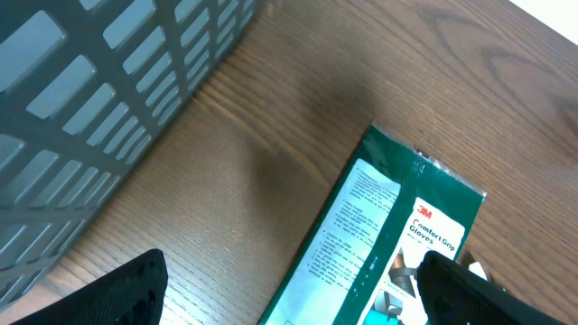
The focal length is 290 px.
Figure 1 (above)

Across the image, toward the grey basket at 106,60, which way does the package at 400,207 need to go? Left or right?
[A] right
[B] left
[B]
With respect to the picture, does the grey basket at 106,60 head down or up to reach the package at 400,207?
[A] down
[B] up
[A]
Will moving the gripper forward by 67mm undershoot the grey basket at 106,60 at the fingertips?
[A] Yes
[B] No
[B]
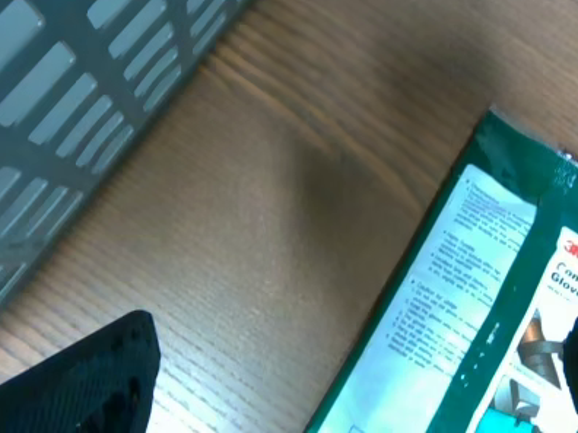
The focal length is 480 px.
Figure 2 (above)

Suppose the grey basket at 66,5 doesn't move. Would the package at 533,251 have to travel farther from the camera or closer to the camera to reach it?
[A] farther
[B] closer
[B]
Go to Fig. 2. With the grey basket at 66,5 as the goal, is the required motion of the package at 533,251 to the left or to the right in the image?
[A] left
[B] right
[A]
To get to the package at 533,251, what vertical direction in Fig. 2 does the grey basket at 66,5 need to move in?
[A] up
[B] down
[B]
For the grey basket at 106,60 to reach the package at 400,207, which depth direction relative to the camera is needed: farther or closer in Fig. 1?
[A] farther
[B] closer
[A]
